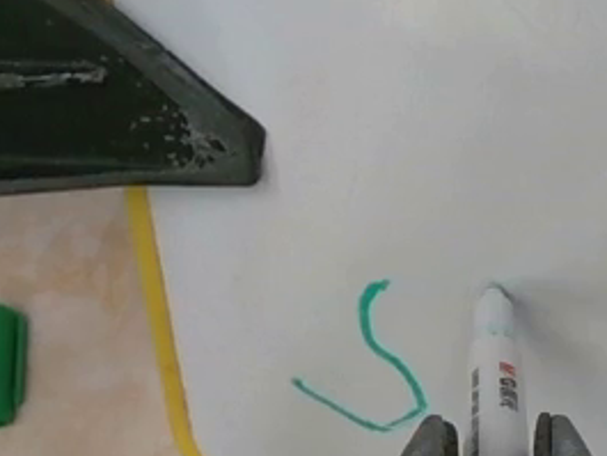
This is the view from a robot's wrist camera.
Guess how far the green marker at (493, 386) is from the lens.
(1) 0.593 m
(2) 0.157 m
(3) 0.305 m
2
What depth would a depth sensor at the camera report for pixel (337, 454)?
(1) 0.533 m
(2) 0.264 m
2
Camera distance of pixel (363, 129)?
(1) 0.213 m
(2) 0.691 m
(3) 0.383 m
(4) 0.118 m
1
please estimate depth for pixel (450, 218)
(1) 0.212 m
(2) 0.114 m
1
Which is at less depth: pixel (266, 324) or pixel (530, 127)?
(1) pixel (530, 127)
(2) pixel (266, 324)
1
